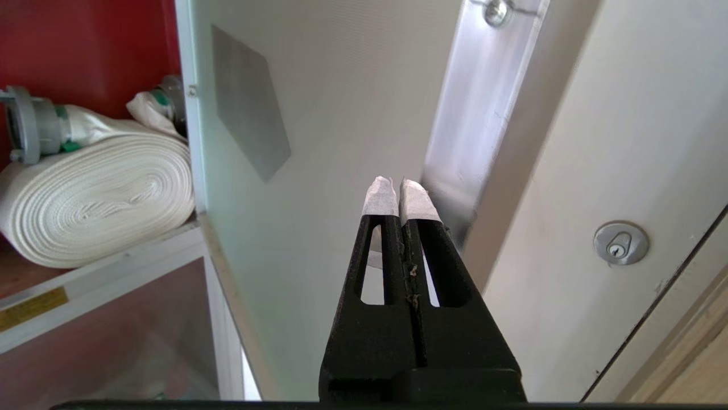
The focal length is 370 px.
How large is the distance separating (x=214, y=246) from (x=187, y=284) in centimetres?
14.9

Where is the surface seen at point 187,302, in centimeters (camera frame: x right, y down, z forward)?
(-37.2, 20.1, 77.1)

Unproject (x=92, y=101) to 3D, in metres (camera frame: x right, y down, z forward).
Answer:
(-0.459, -0.177, 0.615)

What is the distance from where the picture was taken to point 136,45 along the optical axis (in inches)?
24.86

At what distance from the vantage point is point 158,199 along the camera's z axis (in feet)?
2.151

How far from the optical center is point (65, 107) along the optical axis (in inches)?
20.89

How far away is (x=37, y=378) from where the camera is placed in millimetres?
584

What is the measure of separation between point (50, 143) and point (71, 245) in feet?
0.526

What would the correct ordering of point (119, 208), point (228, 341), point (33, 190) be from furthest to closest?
1. point (228, 341)
2. point (119, 208)
3. point (33, 190)

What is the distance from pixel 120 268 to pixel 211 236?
5.96 inches

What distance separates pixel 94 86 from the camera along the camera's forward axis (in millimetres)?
609

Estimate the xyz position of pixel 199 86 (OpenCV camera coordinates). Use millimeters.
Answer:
(-264, -191, 587)

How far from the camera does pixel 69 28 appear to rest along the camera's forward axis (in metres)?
0.553

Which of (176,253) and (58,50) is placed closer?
(58,50)

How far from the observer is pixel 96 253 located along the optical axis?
602 millimetres

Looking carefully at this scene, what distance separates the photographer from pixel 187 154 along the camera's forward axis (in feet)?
2.189

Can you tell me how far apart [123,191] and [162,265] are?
0.158m

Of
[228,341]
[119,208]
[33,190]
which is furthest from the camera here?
[228,341]

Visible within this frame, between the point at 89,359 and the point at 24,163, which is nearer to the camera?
the point at 24,163

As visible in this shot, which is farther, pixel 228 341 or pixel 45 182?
pixel 228 341

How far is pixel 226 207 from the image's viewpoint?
1.991ft

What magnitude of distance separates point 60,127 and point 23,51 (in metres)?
0.126

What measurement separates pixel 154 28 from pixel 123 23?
5.0 cm
